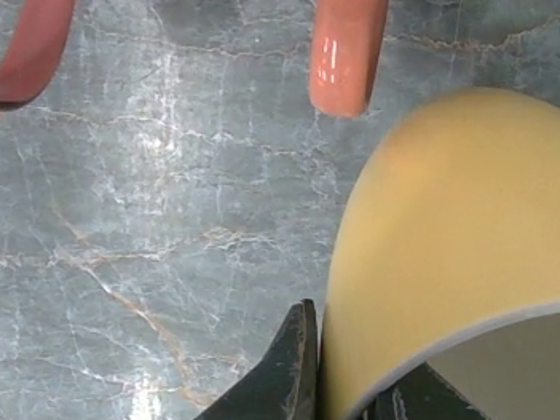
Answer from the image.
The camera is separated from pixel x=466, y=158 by 12.1 cm.
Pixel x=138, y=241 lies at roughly 28.8 cm from the camera.
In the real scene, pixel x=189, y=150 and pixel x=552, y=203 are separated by 18.5 cm, point to point.
